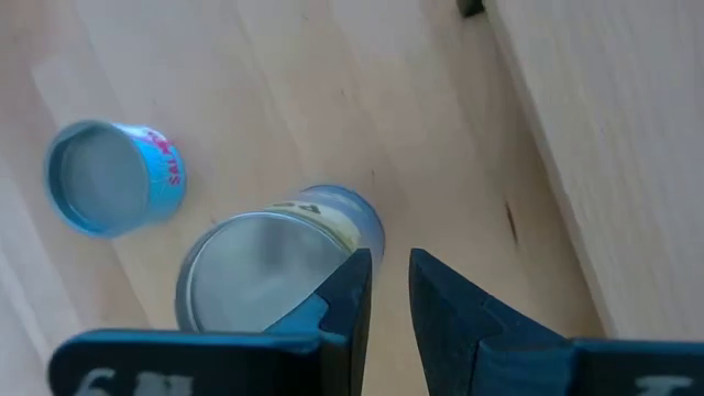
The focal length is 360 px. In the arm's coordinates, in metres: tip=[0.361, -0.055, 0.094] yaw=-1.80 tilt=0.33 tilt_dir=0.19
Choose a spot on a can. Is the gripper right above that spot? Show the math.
Can: pixel (113, 163)
Where the gripper would land: (397, 226)
Gap right in the picture ≈ -0.158 m
Gap up in the picture ≈ 0.037 m
Picture right, in the arm's axes = (cos(yaw), sin(yaw)) = (cos(-1.80), sin(-1.80)) = (-0.227, -0.974)
Picture up, in the arm's axes = (-sin(yaw), cos(yaw)) = (0.974, -0.227)
Move = gap right * picture right + gap up * picture up = -0.158 * (-0.227, -0.974) + 0.037 * (0.974, -0.227) = (0.072, 0.145) m
Target = tip + move = (0.361, -0.055) + (0.072, 0.145) = (0.433, 0.090) m
Length of the move = sqrt(0.072^2 + 0.145^2) = 0.162 m
Lined up (within 0.02 m)? 0.162 >= 0.02, so no
